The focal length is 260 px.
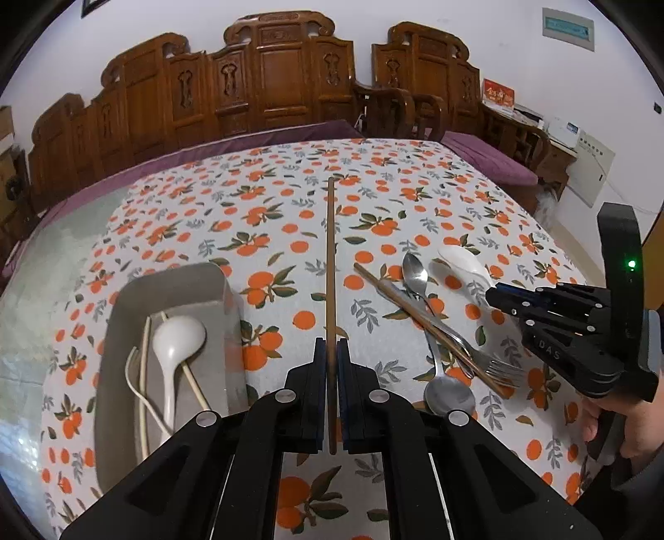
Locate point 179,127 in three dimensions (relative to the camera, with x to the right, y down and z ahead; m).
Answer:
(-0.732, -0.743, 0.896)

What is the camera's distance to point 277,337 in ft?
0.74

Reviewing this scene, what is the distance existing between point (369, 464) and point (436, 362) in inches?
4.17

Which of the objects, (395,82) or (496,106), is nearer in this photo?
(395,82)

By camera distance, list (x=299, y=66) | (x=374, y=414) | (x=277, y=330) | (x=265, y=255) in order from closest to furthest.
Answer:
(x=374, y=414) < (x=277, y=330) < (x=265, y=255) < (x=299, y=66)

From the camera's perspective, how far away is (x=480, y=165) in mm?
775

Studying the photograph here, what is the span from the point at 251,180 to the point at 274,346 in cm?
33.4

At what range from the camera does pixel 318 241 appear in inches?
12.27

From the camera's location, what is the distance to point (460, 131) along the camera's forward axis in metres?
1.17

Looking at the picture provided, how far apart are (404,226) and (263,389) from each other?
10.65 inches

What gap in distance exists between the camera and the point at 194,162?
51.4cm

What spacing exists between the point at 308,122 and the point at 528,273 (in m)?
1.14

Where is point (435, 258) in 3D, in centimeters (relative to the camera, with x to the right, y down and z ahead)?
(12.9, -3.0, 29.7)

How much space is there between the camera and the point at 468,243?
1.047ft

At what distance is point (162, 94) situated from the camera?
766 mm

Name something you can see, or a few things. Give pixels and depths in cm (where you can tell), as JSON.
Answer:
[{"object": "dark wooden chopstick", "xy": [330, 258]}, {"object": "orange-print tablecloth", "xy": [290, 199], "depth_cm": 37.8}, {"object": "grey tray", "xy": [125, 315], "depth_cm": 18.8}, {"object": "white ladle spoon", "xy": [176, 345], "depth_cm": 19.0}, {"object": "steel fork", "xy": [497, 367], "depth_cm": 19.9}]

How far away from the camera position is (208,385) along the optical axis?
188 millimetres
